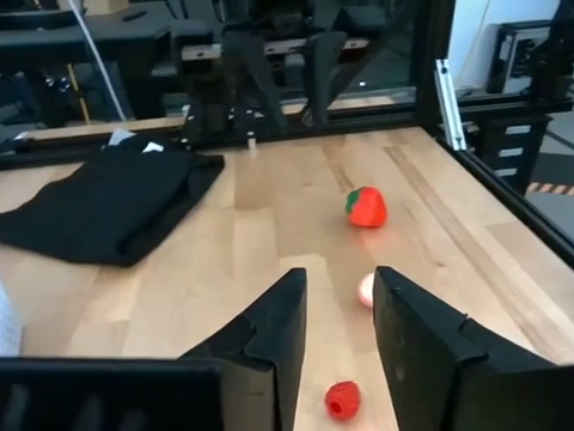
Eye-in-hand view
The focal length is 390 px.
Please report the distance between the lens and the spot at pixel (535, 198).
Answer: 194.8 centimeters
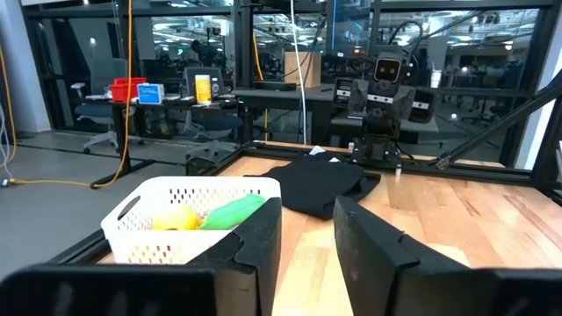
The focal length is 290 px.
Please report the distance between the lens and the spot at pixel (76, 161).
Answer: 298.7 centimeters
